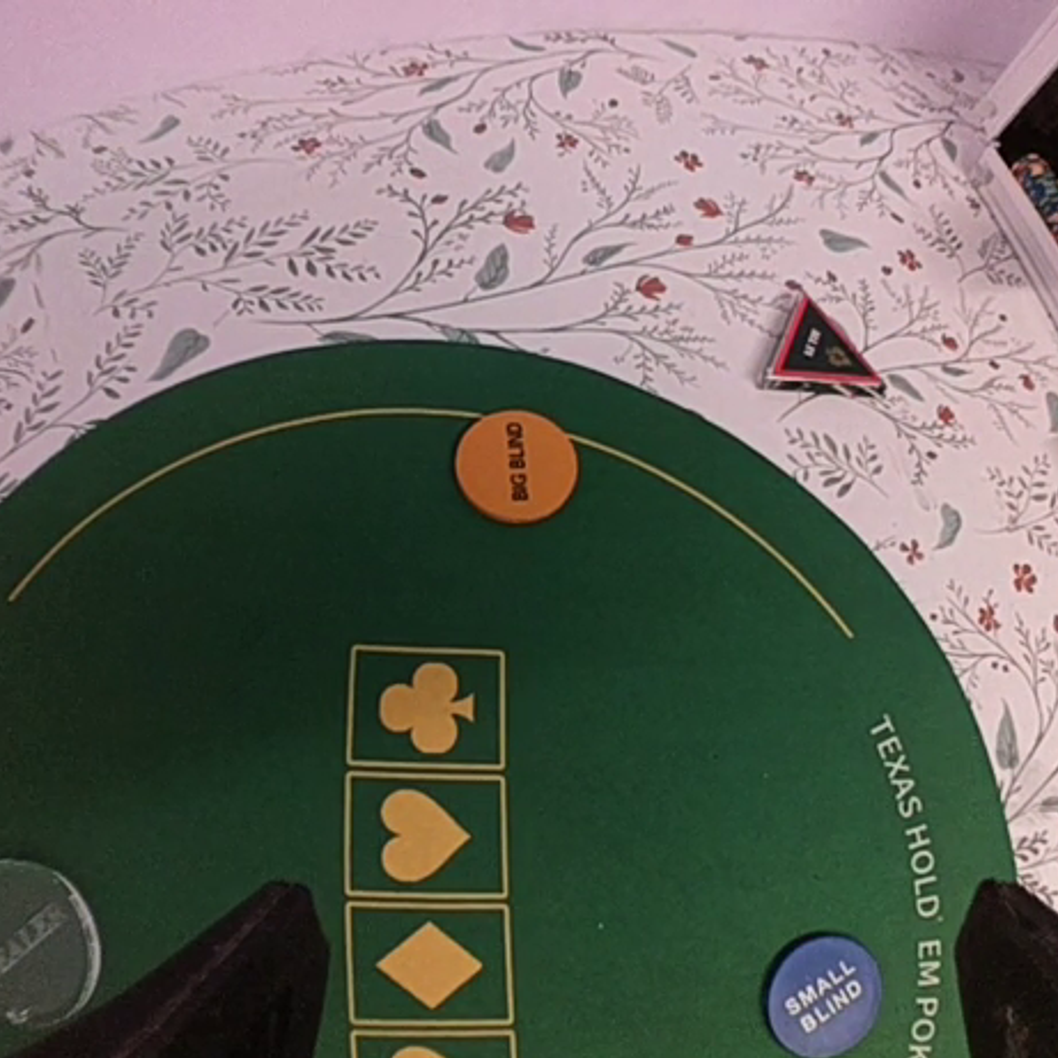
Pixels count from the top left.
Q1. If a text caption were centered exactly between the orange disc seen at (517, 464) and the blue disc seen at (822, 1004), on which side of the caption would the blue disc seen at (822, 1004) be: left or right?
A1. Right

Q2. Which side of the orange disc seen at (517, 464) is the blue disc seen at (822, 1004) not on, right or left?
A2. Left

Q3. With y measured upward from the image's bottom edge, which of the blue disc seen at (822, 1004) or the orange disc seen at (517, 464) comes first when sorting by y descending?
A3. The orange disc

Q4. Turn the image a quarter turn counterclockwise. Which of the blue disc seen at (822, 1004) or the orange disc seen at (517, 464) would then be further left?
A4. The orange disc

